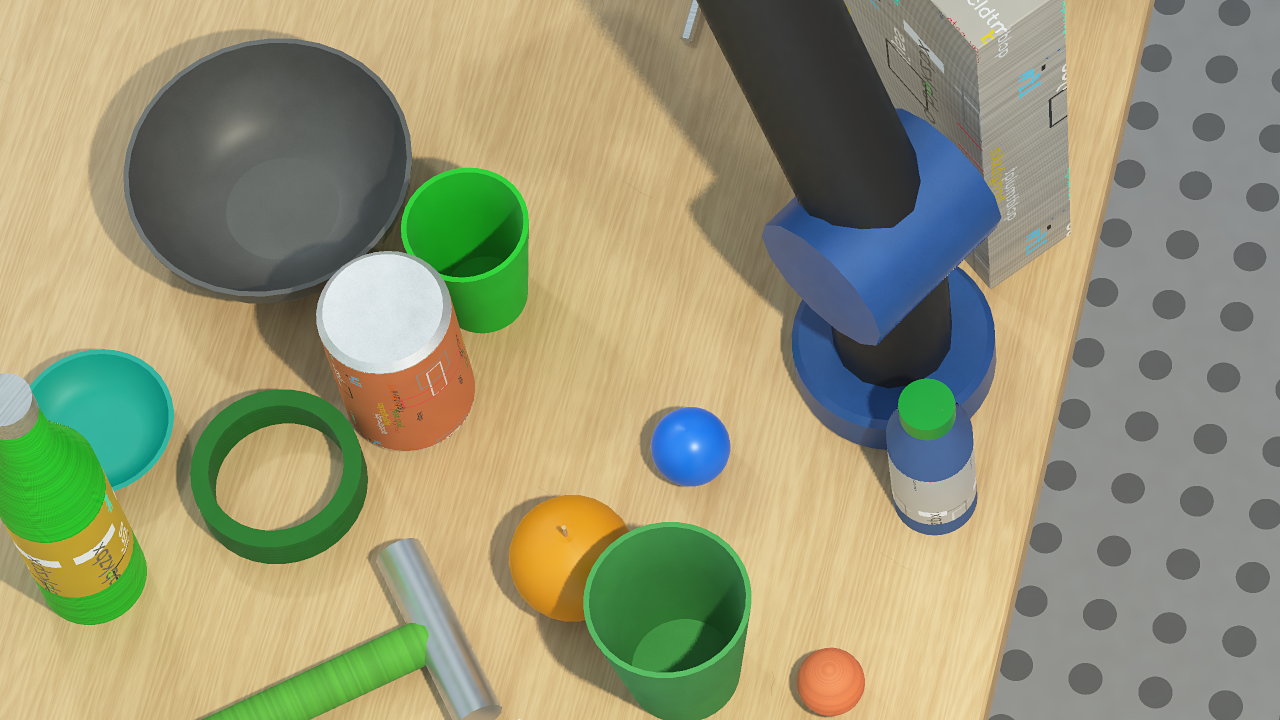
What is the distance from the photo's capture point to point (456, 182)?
2574mm

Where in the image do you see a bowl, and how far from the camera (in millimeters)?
(268, 169), 2674 millimeters

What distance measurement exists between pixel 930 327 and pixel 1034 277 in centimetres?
12.9

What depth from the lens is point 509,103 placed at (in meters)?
2.682

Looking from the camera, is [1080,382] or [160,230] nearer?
[160,230]

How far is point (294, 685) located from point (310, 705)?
1.4 centimetres

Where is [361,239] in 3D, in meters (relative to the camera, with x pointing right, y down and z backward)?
(-0.159, -0.069, -2.638)

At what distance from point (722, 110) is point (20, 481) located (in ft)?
1.614

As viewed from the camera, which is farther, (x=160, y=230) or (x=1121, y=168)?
(x=1121, y=168)

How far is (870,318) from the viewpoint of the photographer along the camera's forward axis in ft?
7.889

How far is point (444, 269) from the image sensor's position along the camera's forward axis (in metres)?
2.623

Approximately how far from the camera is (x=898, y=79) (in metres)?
2.507

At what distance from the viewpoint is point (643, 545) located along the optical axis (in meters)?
2.459

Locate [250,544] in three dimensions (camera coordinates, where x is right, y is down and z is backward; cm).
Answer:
(-21.4, 10.2, -255.0)

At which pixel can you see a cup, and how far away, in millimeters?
[473, 243], 2624 millimeters

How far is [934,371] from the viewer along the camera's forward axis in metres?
2.543

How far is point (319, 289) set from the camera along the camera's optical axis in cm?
258.9

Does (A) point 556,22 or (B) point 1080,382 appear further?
(B) point 1080,382

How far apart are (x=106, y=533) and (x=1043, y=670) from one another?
1.179 meters
